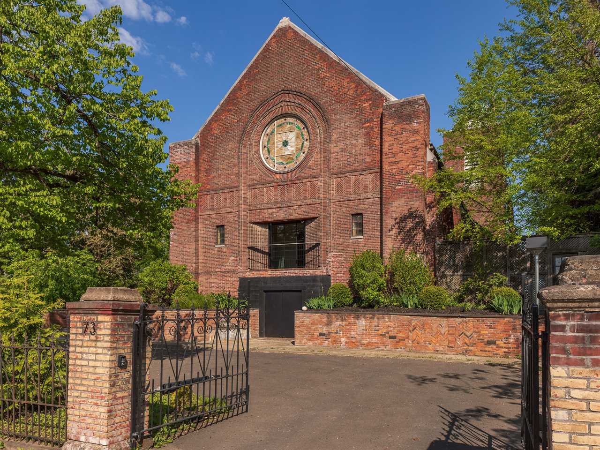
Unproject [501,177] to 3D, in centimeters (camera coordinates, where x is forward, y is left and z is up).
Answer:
(1662, -724, 169)

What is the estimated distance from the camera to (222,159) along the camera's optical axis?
2270 cm

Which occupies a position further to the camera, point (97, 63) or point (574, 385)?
point (97, 63)

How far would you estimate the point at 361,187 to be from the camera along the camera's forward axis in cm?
1933

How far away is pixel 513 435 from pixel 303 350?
983 cm

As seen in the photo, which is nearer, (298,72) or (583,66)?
(583,66)

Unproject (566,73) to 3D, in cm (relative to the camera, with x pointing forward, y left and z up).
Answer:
(1570, -902, 512)

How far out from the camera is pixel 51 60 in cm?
1018

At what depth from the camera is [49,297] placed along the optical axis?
19938mm

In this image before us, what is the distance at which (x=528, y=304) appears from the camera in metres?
4.86

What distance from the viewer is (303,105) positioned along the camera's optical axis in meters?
21.0

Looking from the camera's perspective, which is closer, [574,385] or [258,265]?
[574,385]

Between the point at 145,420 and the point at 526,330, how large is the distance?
466 centimetres

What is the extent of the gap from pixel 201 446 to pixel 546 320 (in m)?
4.69

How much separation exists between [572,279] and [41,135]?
1123cm

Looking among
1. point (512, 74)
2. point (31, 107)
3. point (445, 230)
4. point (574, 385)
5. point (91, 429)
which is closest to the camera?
point (574, 385)

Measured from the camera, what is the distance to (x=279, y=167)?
2147cm

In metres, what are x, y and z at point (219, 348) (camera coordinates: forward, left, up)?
(16.84, 2.92, -4.47)

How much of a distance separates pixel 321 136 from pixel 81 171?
36.6 feet

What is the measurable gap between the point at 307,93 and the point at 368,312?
10.5 metres

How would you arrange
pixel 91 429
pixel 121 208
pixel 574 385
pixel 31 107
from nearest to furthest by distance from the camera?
pixel 574 385 < pixel 91 429 < pixel 31 107 < pixel 121 208

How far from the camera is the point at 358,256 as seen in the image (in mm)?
18422

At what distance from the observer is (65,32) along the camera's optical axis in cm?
1088
